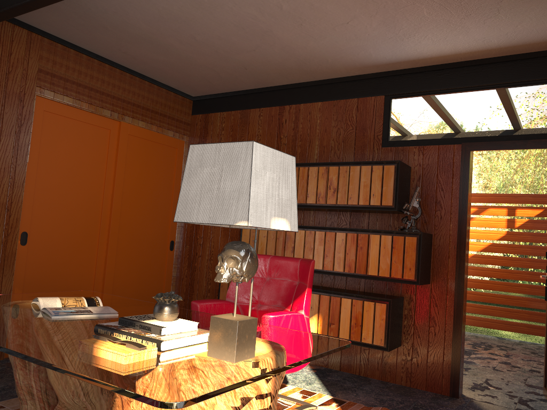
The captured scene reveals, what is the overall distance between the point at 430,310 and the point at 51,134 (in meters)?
3.39

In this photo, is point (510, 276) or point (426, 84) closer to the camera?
point (426, 84)

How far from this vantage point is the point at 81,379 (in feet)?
4.40

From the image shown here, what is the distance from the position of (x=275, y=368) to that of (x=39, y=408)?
127 centimetres

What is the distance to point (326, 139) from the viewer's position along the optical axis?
4.33 meters

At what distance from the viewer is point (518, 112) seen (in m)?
3.52

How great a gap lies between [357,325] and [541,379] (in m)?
1.99

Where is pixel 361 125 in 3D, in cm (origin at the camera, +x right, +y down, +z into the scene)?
(77, -70, 416)

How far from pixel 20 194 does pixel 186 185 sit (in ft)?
8.64

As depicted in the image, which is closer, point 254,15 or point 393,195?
point 254,15

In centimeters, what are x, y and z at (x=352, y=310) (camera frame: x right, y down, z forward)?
(61, 83, 369)

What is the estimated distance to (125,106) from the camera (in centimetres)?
449

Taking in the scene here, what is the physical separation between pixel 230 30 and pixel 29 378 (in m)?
2.60

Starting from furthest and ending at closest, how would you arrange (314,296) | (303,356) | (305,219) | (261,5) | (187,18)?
1. (305,219)
2. (314,296)
3. (187,18)
4. (261,5)
5. (303,356)

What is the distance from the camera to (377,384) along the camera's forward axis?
12.2 feet

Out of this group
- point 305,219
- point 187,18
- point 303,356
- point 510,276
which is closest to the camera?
point 303,356

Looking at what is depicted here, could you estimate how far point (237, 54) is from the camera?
394cm

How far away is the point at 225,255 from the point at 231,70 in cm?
306

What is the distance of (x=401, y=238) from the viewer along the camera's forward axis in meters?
3.54

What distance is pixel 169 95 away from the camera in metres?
4.98

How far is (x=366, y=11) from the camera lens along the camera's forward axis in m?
3.06

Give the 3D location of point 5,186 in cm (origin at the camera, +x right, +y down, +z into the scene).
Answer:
(-202, -14, 357)
